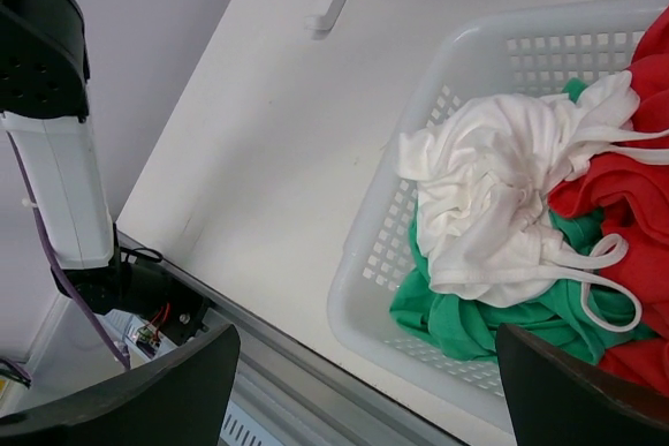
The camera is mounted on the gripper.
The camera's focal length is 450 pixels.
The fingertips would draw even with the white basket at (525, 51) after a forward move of 25 cm.
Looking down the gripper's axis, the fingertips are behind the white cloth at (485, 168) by 15 cm.
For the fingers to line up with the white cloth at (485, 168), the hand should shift 7 cm right.
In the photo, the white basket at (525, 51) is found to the right of the gripper.
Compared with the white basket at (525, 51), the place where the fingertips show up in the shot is lower.
